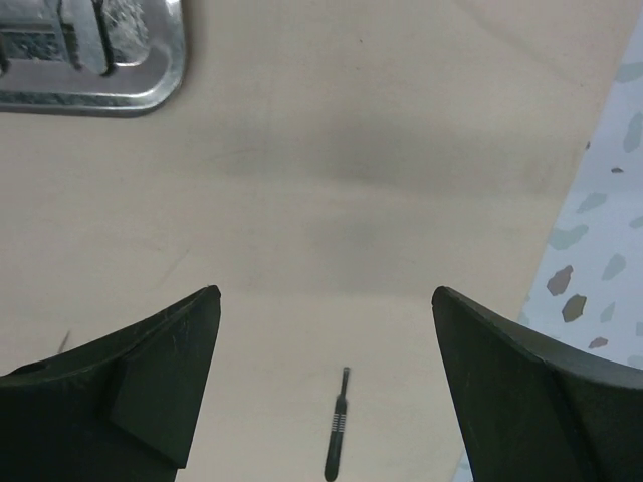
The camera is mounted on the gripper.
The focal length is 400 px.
Roughly how far is the point at <174, 338> from the point at <413, 279> in the actual scene? 154 mm
Need to know if the point at <238, 45> is further from the camera than the point at <580, 357>. Yes
Depth check: which is nearer the camera, the point at <567, 378> or the point at <397, 100>? The point at <567, 378>
Find the difference in distance from the camera, the point at <413, 279> versus the point at <174, 338>. 125 mm
Depth estimate for the point at <465, 335>, please. 114 mm
How much distance lies between the point at <567, 378> and the point at <465, 335>, point to point? 48 mm
